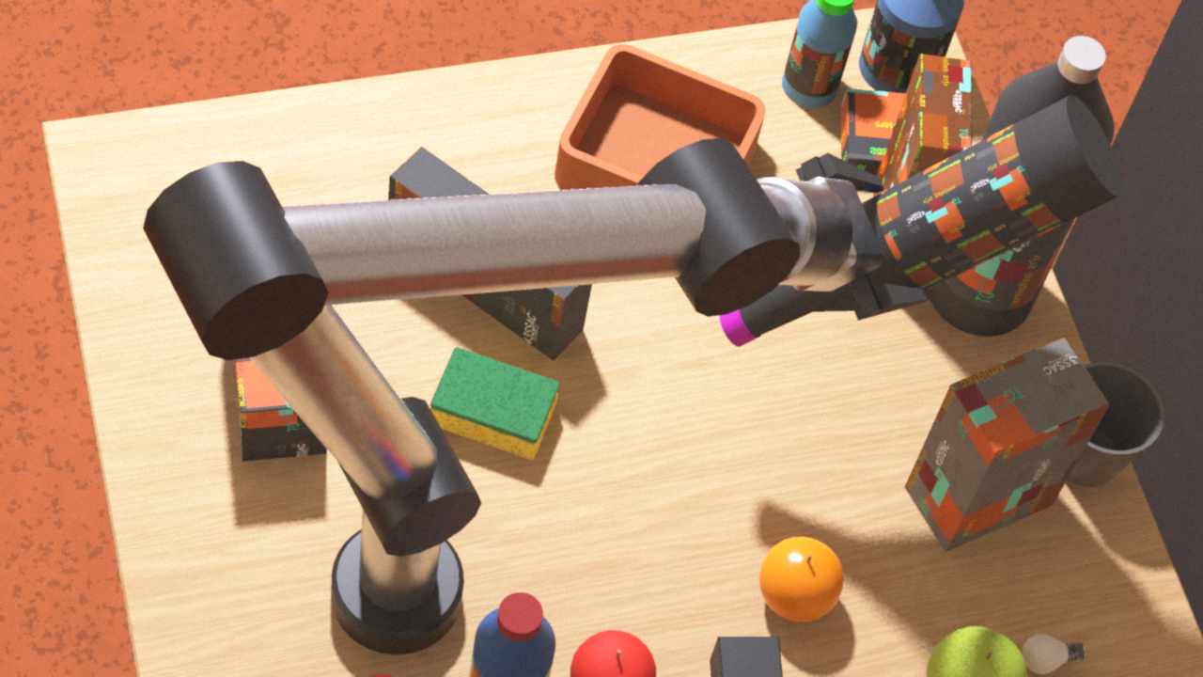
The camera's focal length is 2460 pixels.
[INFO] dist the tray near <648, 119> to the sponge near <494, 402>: 0.3 m.
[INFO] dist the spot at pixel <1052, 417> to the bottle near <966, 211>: 0.2 m.
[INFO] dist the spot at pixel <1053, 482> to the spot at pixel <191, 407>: 0.7 m.
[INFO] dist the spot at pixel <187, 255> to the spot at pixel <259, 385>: 0.5 m.
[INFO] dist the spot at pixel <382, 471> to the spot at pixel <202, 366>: 0.4 m.
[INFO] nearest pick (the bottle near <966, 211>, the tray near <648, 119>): The bottle.
